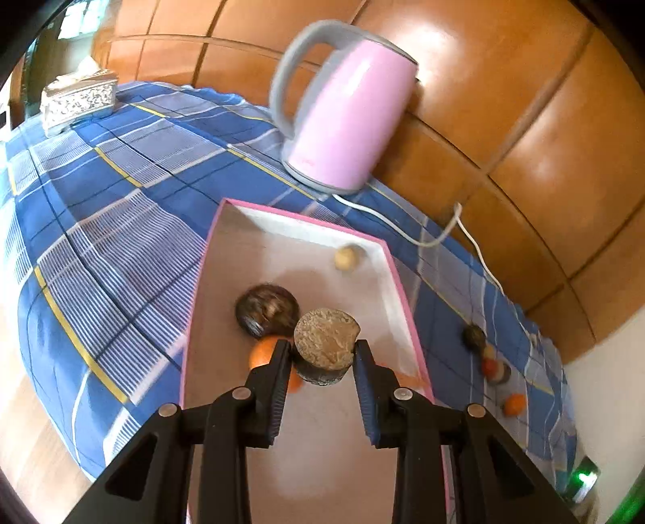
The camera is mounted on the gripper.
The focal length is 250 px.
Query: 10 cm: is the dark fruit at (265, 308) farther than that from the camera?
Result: Yes.
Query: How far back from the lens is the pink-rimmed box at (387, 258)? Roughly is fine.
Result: About 27 cm.
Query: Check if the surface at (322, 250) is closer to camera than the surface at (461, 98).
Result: Yes.
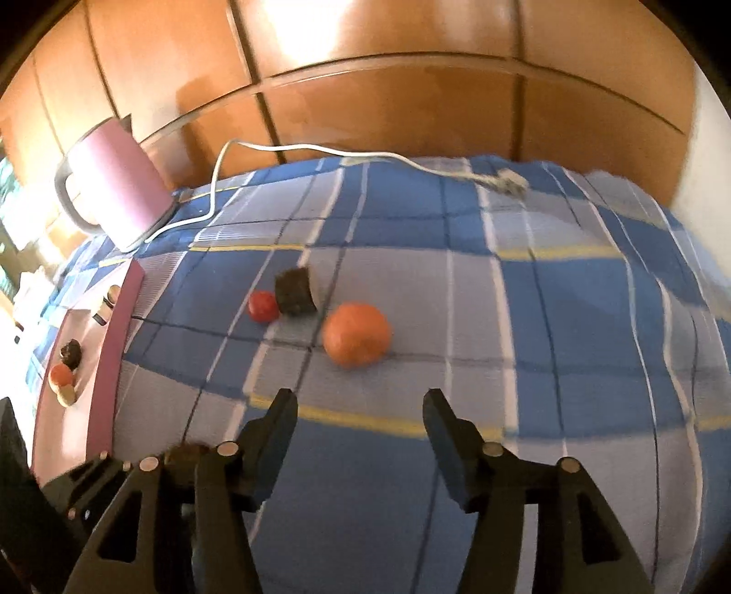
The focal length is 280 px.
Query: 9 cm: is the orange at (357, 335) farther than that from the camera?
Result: Yes.
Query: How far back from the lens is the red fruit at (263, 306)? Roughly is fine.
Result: About 20 cm.
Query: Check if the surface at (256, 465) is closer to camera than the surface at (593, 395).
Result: Yes.
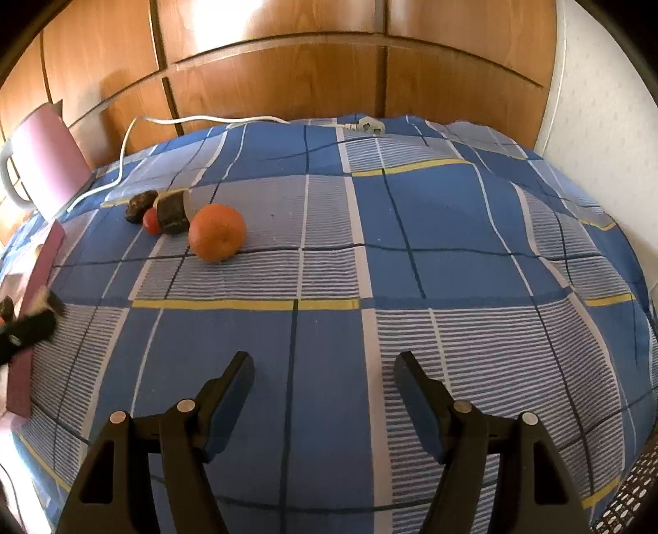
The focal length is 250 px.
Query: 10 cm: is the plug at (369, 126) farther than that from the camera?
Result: Yes.
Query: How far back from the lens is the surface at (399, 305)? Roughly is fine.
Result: About 14 cm.
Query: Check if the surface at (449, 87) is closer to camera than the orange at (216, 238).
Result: No.
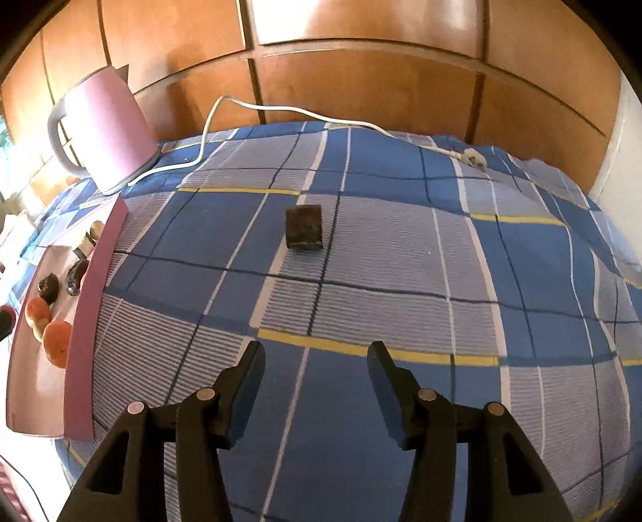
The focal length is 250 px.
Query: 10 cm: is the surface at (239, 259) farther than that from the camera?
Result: Yes.
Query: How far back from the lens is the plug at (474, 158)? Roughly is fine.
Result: About 25 cm.
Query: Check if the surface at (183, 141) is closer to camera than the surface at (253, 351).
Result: No.
